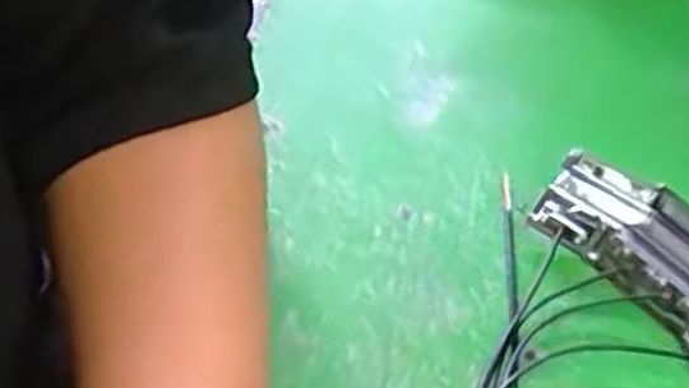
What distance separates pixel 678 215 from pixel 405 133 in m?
0.12

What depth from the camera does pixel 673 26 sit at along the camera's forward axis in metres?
0.45

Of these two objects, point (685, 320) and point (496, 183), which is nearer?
point (685, 320)

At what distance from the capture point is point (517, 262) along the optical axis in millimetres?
353

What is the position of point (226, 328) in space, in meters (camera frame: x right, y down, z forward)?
(-0.034, 0.039, 0.263)

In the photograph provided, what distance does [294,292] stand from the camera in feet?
1.12

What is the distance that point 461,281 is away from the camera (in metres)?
0.35

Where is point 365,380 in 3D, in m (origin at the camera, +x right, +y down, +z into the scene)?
(0.007, 0.065, 0.317)

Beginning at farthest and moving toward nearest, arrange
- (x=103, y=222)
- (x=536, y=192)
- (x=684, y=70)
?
(x=684, y=70) → (x=536, y=192) → (x=103, y=222)

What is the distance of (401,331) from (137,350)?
0.12 m

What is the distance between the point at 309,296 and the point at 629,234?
0.12 meters

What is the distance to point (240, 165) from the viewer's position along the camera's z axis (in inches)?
12.00

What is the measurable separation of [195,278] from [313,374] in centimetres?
7.5

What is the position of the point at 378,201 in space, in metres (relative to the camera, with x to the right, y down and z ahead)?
(0.013, 0.003, 0.370)

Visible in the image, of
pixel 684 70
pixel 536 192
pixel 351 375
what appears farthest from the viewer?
pixel 684 70

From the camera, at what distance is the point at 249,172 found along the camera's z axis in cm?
30.6

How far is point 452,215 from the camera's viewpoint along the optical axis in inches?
14.43

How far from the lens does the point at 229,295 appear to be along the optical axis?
27.1 cm

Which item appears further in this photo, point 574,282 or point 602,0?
point 602,0

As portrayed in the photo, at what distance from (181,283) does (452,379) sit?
0.11m

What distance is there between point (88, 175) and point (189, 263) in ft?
0.13

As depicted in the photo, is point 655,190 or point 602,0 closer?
point 655,190

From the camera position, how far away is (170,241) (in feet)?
0.88
